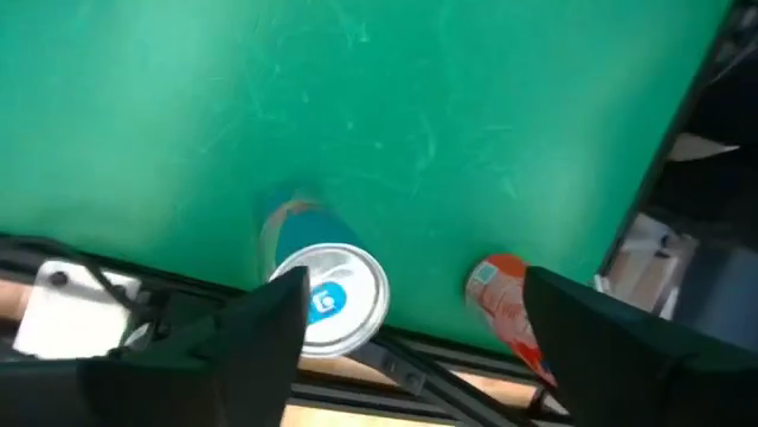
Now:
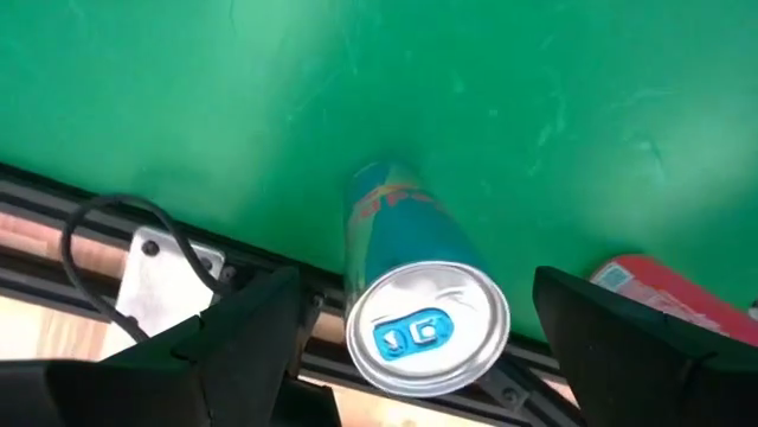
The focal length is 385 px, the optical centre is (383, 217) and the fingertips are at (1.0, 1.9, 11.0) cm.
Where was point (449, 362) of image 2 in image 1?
[347, 326]
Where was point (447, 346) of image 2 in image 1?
[343, 312]
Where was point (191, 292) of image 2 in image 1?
[101, 319]
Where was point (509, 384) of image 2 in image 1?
[411, 370]
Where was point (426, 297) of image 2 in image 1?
[324, 273]
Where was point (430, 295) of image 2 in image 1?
[326, 272]
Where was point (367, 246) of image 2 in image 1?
[276, 246]
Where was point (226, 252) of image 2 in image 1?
[141, 277]
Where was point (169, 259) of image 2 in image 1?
[79, 288]
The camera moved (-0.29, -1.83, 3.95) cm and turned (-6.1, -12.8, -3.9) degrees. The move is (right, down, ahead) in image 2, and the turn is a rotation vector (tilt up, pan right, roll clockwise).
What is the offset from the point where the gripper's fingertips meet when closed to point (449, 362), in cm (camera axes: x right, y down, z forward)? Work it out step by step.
Match in image 1: (347, 326)
Lens distortion: small
With the camera's turn undone = (347, 326) rotated by (6.1, 12.8, 3.9) degrees = (427, 283)
Disparity in y = 283 − 362 = -79 px
Pixels from centre = 283 − 217 = 66 px
Depth = (focal length × move down − pixels from centre × move ahead) ÷ disparity = (385 × (-1.83) − 66 × 3.95) ÷ (-79) = (-704.55 − 260.7) ÷ (-79) = -965.25 ÷ (-79) = 12.2 cm
Right of the camera = (x − centre x) × depth ÷ focal length = (449 − 383) × 12.2 ÷ 385 = 2.1 cm
Down from the camera = (y − centre y) × depth ÷ focal length = (362 − 217) × 12.2 ÷ 385 = 4.6 cm
From the fingertips = (right, down, depth) − fingertips = (2.1, 4.6, 12.2) − (1.0, 1.9, 11.0) = (1.1, 2.7, 1.2) cm
Would closing now pinch that exact spot? no
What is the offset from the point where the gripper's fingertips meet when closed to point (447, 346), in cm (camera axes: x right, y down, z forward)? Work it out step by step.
Match in image 1: (343, 312)
Lens distortion: small
With the camera's turn undone = (343, 312) rotated by (6.1, 12.8, 3.9) degrees = (424, 269)
Disparity in y = 269 − 346 = -77 px
Pixels from centre = 269 − 217 = 52 px
Depth = (focal length × move down − pixels from centre × move ahead) ÷ disparity = (385 × (-1.83) − 52 × 3.95) ÷ (-77) = (-704.55 − 205.4) ÷ (-77) = -909.95 ÷ (-77) = 11.8 cm
Right of the camera = (x − centre x) × depth ÷ focal length = (447 − 383) × 11.8 ÷ 385 = 2.0 cm
Down from the camera = (y − centre y) × depth ÷ focal length = (346 − 217) × 11.8 ÷ 385 = 4.0 cm
From the fingertips = (right, down, depth) − fingertips = (2.0, 4.0, 11.8) − (1.0, 1.9, 11.0) = (1.0, 2.1, 0.8) cm
Would closing now pinch that exact spot? no
